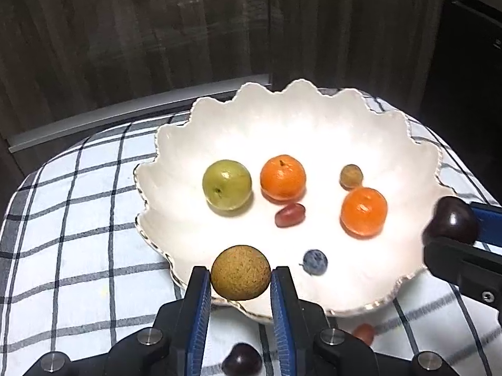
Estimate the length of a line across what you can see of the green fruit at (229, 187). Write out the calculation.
True size ≈ 4.6 cm
Opposite edges: (202, 191), (251, 184)
Size in the image = √((251 − 202)² + (191 − 184)²) = 49 px
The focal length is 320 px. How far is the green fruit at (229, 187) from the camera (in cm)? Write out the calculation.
Distance from the camera = focal length × true size / size in the image = 320 × 4.6 / 49 = 30.0 cm
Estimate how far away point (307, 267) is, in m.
0.262
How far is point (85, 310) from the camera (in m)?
0.256
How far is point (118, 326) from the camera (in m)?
0.247
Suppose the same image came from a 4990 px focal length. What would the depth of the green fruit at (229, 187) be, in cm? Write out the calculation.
Distance from the camera = focal length × true size / size in the image = 4990 × 4.6 / 49 = 468.4 cm
